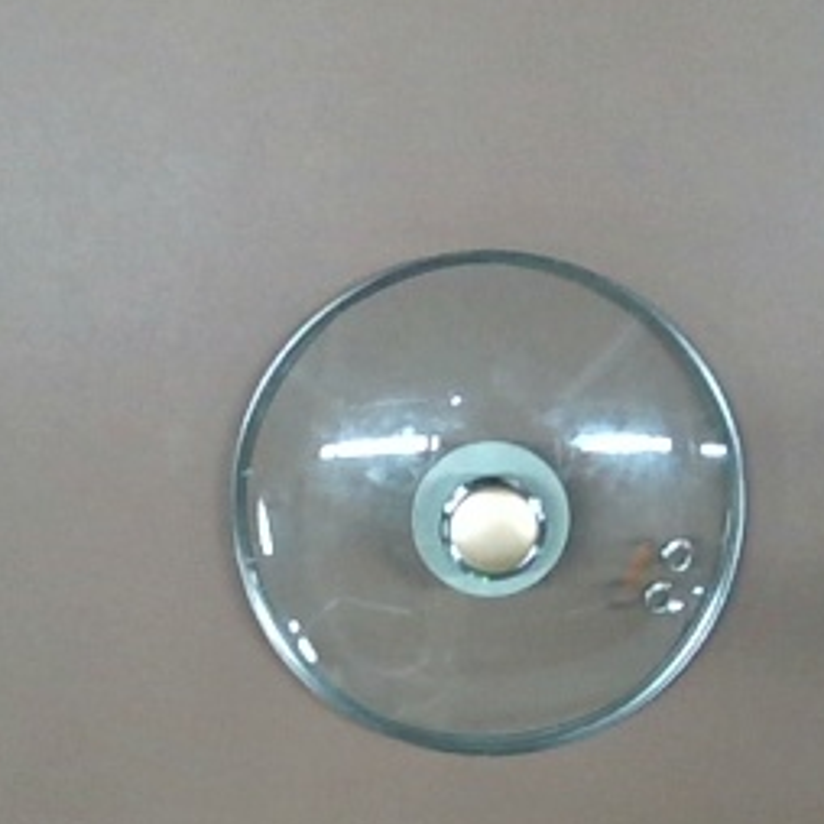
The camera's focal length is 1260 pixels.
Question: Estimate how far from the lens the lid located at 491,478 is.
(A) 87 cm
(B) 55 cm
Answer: (B) 55 cm

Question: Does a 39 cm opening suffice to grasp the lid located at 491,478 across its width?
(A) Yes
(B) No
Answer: (A) Yes

